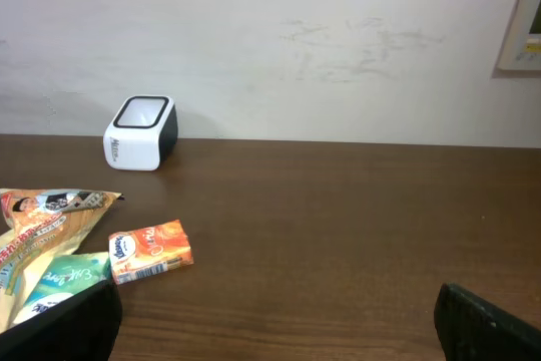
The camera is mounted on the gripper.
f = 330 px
Q1. How far does the hand need to go straight ahead to be even with the green packet seen at (x=75, y=271)?
A1. about 157 millimeters

Q2. Is the orange packet seen at (x=149, y=252) less than 200 millimeters from where the fingers end?
A2. nope

Q3. The yellow snack packet seen at (x=53, y=216) is on the left or the right of the end effector?
A3. left

Q4. How far is it, along the gripper's heading, from the fingertips to the yellow snack packet seen at (x=53, y=216)?
A4. about 206 millimeters

